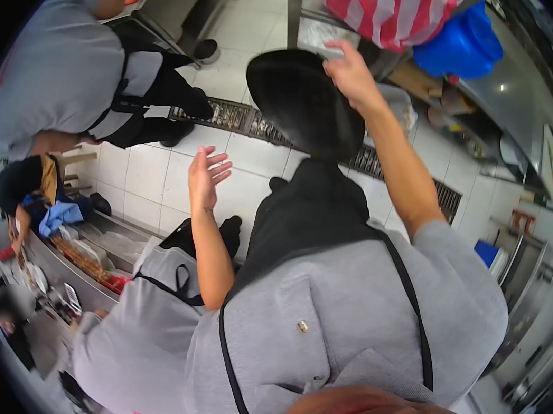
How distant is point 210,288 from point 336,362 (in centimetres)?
32.4

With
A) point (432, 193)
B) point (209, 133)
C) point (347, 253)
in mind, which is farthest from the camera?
point (209, 133)

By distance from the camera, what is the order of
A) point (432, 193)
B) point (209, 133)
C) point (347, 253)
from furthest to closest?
point (209, 133) > point (432, 193) > point (347, 253)

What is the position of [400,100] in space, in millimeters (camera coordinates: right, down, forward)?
(541, -481, 739)

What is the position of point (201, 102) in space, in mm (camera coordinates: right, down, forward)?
(-517, -700, 1242)

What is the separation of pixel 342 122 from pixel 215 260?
17.26 inches

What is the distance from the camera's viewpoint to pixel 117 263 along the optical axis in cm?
95.0

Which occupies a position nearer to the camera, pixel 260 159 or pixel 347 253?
pixel 347 253

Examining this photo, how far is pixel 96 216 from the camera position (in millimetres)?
1358

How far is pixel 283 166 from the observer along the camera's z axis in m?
1.335

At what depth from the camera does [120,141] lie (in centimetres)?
78.2

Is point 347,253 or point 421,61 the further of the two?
point 421,61

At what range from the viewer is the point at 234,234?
4.201 ft

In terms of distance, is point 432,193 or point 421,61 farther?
point 421,61

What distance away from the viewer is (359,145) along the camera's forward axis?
0.478m

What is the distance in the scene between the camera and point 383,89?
731mm

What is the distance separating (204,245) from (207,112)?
116.9 centimetres

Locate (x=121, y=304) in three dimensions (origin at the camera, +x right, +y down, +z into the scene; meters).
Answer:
(-0.444, 0.268, 0.430)

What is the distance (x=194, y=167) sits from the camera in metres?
0.401

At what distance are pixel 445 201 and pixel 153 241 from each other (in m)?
2.099

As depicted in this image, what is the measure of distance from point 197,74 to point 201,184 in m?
1.247

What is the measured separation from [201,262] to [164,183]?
1.219 m

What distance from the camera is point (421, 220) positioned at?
0.951 ft
